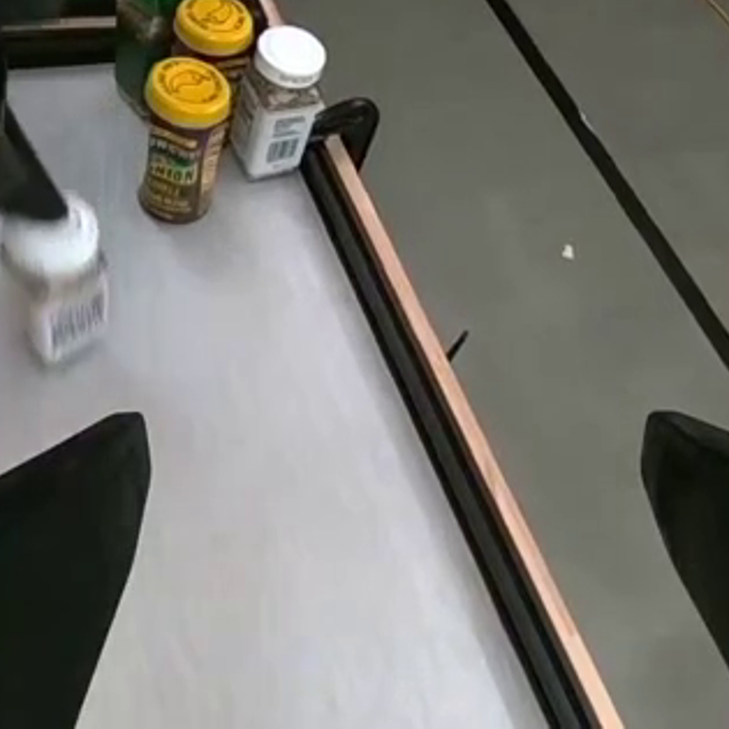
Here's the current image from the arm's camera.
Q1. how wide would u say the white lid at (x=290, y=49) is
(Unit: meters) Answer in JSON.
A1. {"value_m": 0.046}

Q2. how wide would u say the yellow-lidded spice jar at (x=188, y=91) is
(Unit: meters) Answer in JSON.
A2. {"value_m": 0.044}

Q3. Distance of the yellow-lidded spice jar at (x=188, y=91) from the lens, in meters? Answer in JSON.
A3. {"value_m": 0.445}

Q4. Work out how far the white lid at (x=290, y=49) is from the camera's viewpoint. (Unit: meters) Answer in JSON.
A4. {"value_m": 0.486}

